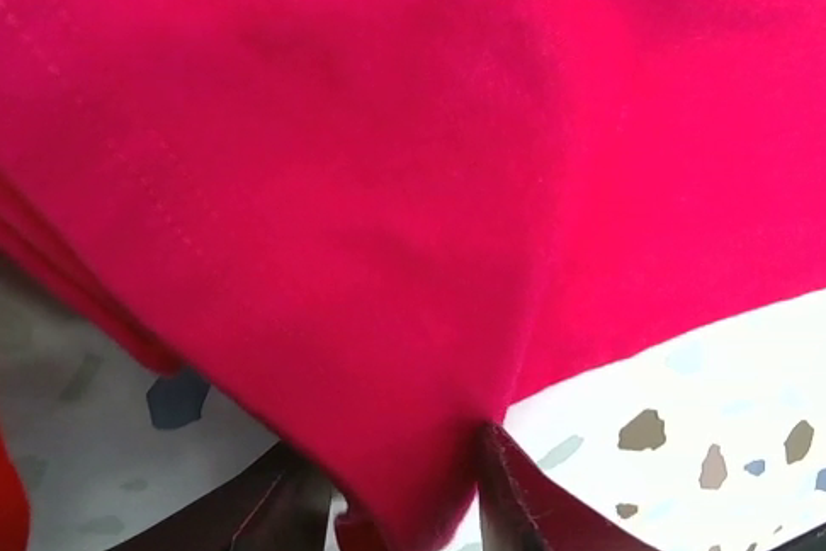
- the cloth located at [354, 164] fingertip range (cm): 6
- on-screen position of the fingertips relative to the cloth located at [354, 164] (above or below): below
